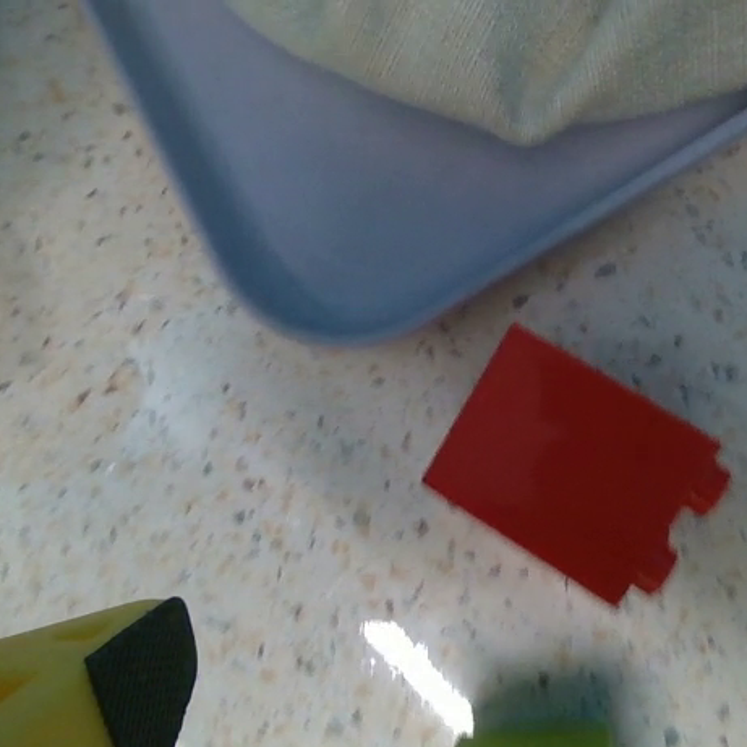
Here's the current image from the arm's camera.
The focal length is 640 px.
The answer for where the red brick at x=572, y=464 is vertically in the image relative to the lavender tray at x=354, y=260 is down.
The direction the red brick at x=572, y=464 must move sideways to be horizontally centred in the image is left.
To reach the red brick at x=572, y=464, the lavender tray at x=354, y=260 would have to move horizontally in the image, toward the right.
